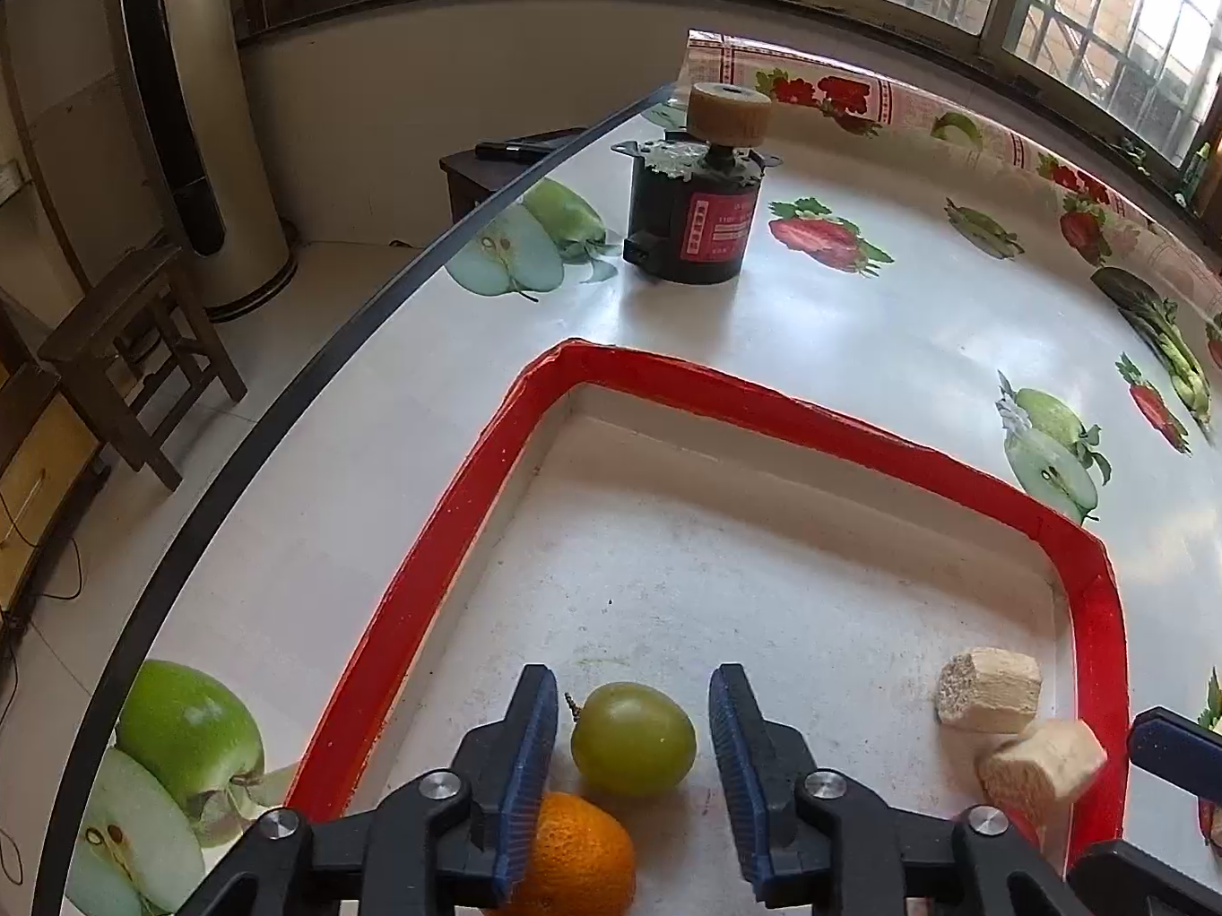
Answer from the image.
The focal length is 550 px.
Prompt: The green fruit at (631, 744) width, in centimeters? Answer in a sentence.
Response: I'd estimate 2.7 centimetres.

Prompt: Tell me the distance from the viewpoint to the green fruit at (631, 744). Give it in centimeters. Tell me briefly.
Response: 10.9 centimetres from the camera.

